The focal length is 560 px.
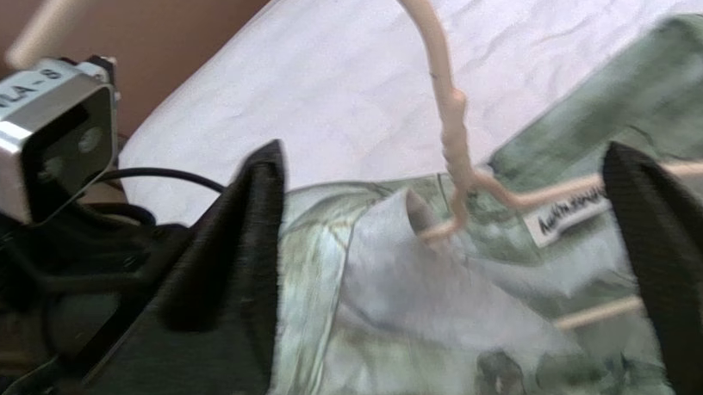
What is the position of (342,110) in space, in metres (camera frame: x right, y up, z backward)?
(-0.010, 0.107, -0.681)

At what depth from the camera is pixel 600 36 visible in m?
0.563

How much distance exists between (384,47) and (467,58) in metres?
0.116

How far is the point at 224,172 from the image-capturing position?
74.1 cm

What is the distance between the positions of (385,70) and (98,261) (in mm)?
498

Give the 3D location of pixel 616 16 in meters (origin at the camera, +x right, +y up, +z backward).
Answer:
(0.285, 0.195, -0.564)

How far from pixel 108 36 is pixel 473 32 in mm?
1195

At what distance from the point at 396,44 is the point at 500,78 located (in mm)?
154

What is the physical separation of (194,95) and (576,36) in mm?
543

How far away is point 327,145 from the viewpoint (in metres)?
0.667

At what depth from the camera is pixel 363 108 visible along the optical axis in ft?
2.186

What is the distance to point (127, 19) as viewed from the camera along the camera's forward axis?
151.1cm

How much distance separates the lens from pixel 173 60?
1635 mm

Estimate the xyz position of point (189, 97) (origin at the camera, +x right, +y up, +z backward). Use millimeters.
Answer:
(-240, 150, -849)

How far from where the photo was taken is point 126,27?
152.1 centimetres

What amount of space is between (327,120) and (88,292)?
18.80 inches

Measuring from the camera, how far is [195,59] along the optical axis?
1.653 meters

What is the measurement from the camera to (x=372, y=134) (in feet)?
2.109
